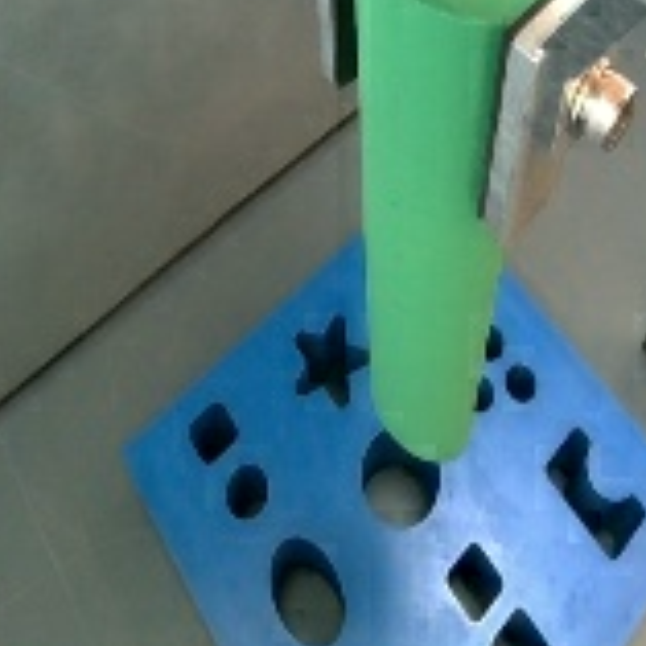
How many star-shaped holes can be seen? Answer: There is one star-shaped hole.
What's the z-distance of the blue block at (434, 565) from the camera? Round it. Tell me briefly. Answer: Approximately 33 cm.
Report the depth value at pixel (113, 376). Round it. Tell me briefly. Answer: Roughly 44 cm.
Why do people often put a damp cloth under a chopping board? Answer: It stops the chopping board from sliding around while they cut.
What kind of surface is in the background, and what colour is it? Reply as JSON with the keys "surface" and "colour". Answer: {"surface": "flat, smooth surface with a dark seam", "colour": "grey"}
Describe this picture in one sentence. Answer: A gripper holds a green cylinder over a blue board that has holes of various shapes cut into it.
